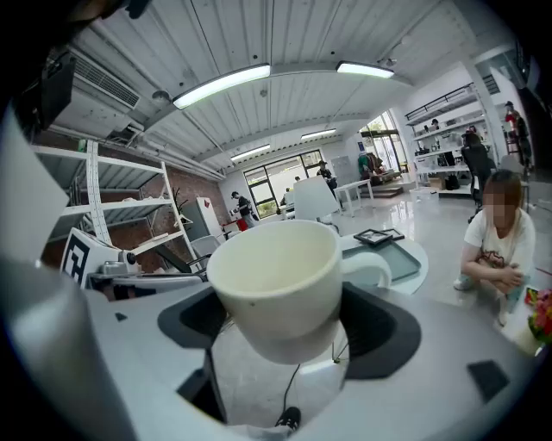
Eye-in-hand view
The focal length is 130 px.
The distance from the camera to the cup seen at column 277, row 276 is 0.10 metres.
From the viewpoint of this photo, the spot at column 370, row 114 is 3.12 metres away.
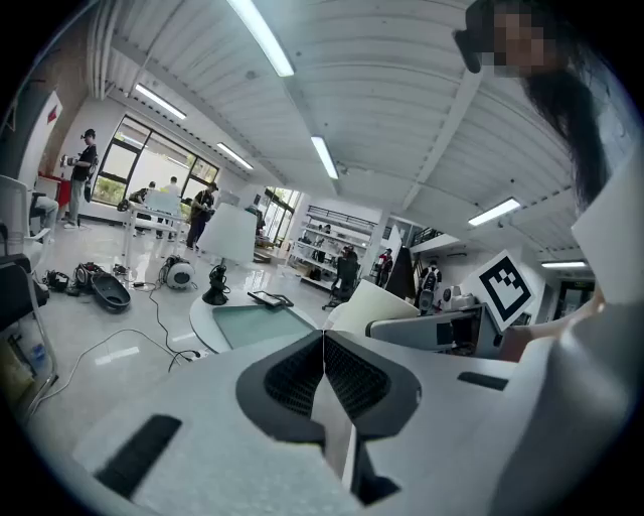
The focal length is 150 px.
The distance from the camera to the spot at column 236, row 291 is 0.65 metres.
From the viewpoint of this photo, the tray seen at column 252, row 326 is 0.46 metres away.
